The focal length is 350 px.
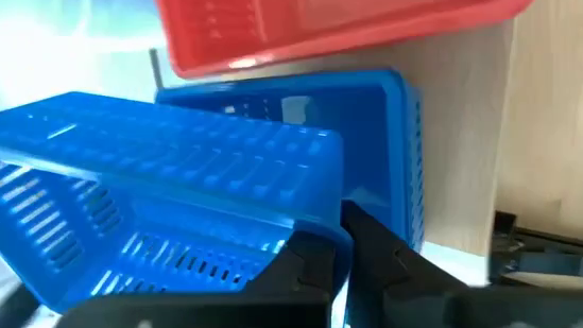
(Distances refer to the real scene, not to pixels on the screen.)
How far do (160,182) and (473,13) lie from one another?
0.090m

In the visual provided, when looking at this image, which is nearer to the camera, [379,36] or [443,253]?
[379,36]

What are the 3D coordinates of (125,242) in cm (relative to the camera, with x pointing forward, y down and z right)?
(19.1, 4.2, -8.9)

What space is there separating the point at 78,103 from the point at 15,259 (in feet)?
0.250

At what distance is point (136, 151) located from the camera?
103mm

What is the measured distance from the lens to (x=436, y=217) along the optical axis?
176 millimetres

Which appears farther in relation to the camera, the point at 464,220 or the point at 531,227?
the point at 531,227

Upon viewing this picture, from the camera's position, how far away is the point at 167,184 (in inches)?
3.50

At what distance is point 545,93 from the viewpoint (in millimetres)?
253

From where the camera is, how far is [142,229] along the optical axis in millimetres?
195

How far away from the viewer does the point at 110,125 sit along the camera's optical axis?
0.387ft

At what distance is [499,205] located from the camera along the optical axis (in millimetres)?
298

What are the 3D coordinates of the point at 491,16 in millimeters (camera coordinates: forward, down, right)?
(82, -36, 49)

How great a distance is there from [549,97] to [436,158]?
16.1 cm

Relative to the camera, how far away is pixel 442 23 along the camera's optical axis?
0.090 meters

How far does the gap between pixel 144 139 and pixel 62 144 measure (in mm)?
23

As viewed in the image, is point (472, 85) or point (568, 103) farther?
point (568, 103)
